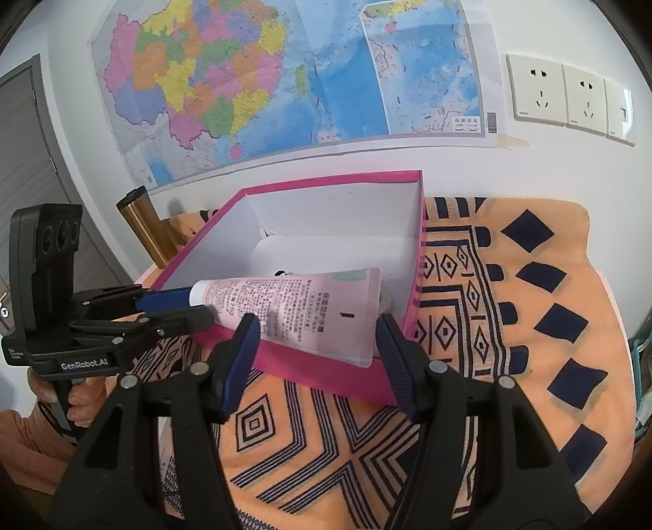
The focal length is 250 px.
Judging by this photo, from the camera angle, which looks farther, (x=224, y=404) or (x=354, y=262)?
(x=354, y=262)

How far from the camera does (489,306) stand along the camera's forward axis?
22.7 centimetres

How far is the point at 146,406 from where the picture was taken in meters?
0.06

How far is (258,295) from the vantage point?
0.15 meters

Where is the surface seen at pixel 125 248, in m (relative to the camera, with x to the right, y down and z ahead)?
(-1.074, -0.045, 1.113)

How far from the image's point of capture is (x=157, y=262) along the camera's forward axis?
0.51m

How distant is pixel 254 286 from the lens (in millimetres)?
154

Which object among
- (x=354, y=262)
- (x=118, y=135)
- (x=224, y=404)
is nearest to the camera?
(x=224, y=404)

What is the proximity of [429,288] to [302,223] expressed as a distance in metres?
0.22

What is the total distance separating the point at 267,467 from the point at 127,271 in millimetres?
1518

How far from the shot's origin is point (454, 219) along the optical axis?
0.981ft

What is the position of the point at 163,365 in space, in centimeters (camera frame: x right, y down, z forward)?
(-22.1, 15.8, 28.7)

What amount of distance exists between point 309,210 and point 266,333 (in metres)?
0.27

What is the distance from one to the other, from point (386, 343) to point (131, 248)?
1.41 meters

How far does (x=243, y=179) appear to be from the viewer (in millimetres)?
451

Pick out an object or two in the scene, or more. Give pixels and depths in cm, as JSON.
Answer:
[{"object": "gold cylinder", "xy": [147, 224], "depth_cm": 46.2}, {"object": "box", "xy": [326, 179], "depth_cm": 33.2}, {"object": "tube", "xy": [294, 301], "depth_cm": 13.2}]

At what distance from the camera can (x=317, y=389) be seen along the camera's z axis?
8.75 inches

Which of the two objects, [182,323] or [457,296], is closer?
[182,323]
